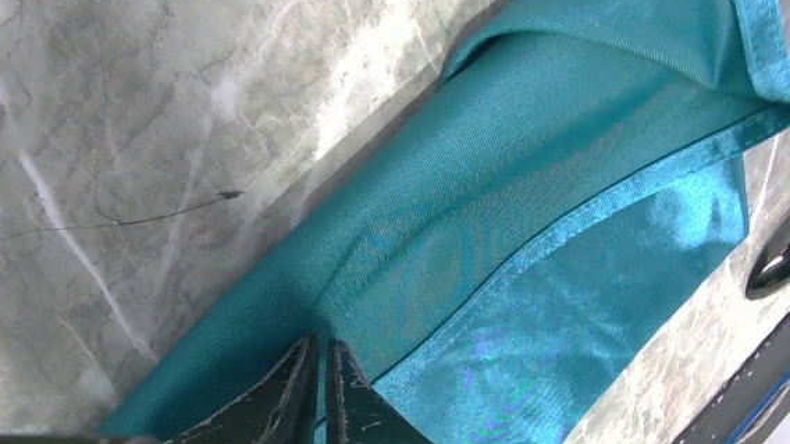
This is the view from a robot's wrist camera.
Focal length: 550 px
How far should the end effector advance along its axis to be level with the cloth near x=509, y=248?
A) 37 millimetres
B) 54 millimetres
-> A)
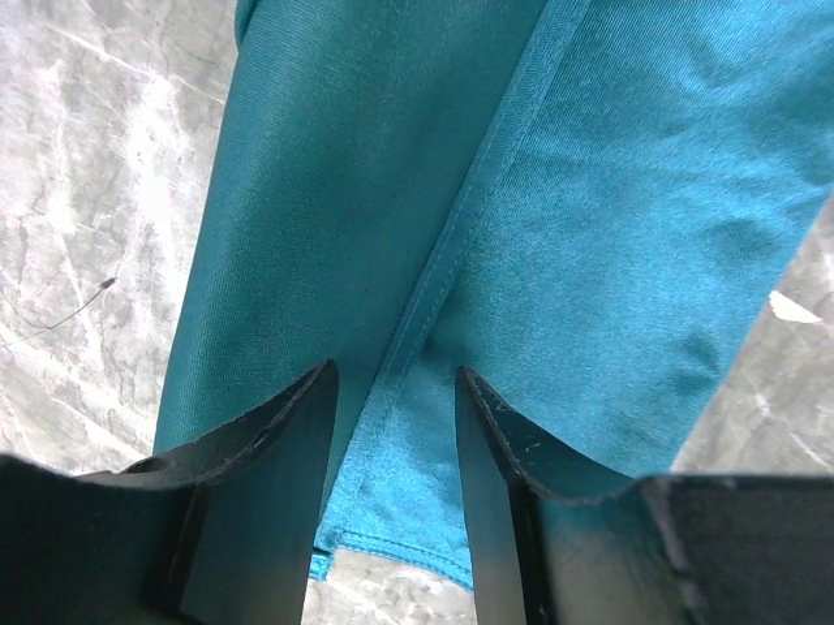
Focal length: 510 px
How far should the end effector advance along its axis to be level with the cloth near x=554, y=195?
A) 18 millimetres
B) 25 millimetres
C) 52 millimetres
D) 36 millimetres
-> D)
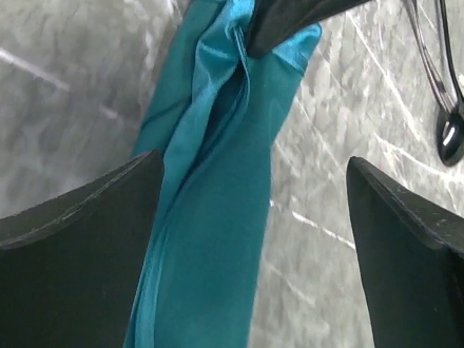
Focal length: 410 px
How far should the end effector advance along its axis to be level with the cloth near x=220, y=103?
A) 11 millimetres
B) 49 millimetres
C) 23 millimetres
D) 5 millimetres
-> B)
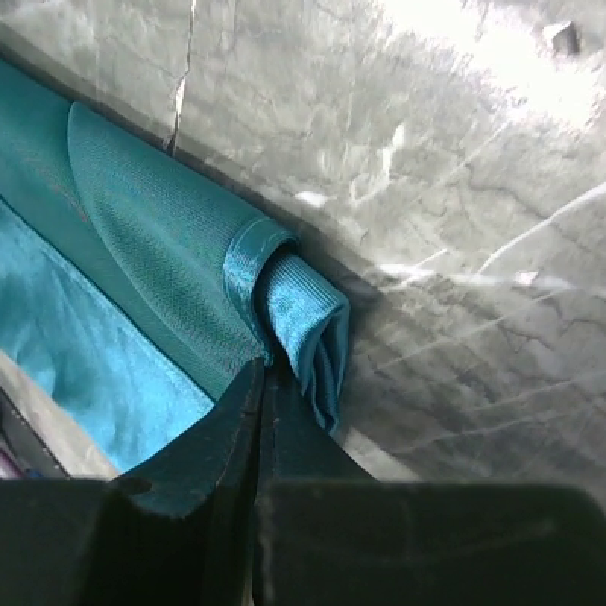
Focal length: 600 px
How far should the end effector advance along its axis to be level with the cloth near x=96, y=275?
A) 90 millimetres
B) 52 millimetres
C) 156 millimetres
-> B)
